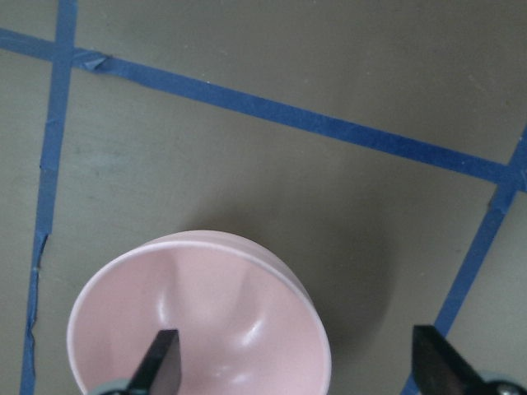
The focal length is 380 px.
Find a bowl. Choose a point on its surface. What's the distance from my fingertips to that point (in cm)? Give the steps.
Where the fingertips would meet: at (293, 336), depth ≈ 16.0 cm
Bowl: at (207, 329), depth ≈ 22.7 cm
Forward = object depth - fingertip depth = 22.7 - 16.0 = 6.7 cm
Right of the fingertips ≈ -4.6 cm
Down from the fingertips ≈ 2.0 cm
Total distance = √(forward² + right² + down²) = √(6.7² + (-4.6)² + 2.0²) = 8.4 cm
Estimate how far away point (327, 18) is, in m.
0.177
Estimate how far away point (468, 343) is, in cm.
21.8
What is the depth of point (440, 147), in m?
0.189
